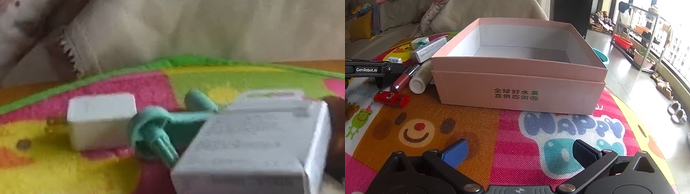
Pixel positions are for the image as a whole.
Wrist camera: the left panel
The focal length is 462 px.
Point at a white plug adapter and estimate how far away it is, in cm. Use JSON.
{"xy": [101, 119], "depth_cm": 26.8}
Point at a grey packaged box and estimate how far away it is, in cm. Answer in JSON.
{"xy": [258, 149], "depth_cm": 21.9}
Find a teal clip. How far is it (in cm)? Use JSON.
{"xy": [162, 131], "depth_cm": 26.3}
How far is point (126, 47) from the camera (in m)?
0.381
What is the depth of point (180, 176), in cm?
22.3
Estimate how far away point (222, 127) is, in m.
0.246
